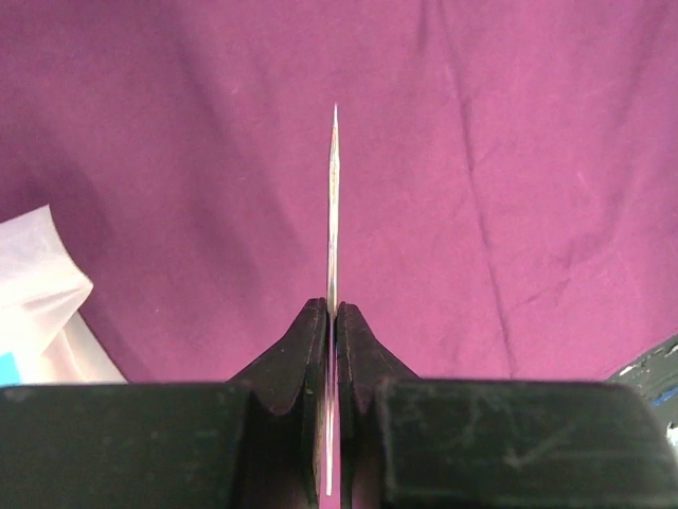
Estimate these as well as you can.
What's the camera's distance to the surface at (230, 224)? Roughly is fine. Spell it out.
eighteen centimetres
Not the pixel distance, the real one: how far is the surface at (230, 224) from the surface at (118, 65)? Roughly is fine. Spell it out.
six centimetres
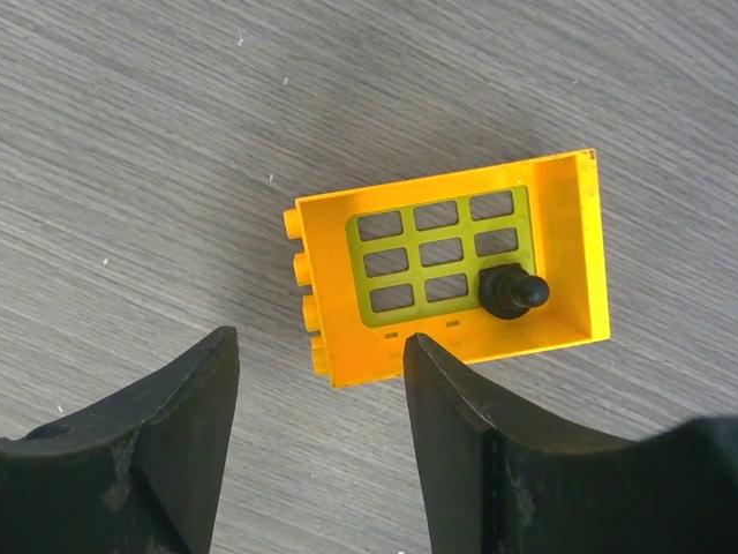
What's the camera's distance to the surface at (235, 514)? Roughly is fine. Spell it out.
twenty centimetres
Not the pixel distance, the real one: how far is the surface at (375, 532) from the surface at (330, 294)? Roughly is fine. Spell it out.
eleven centimetres
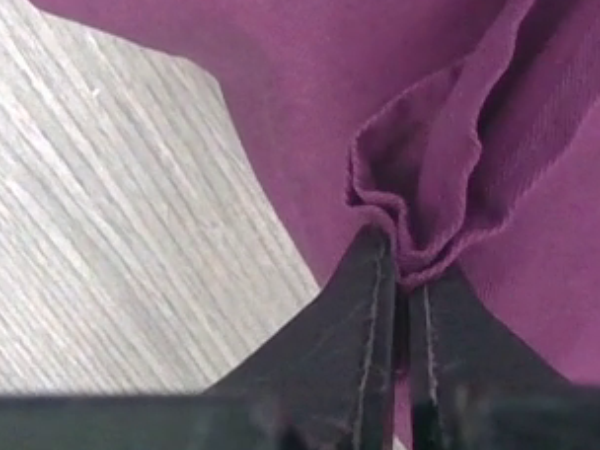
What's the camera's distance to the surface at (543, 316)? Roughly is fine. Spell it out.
eighteen centimetres
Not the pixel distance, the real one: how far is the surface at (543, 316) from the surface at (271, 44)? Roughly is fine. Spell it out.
eight centimetres
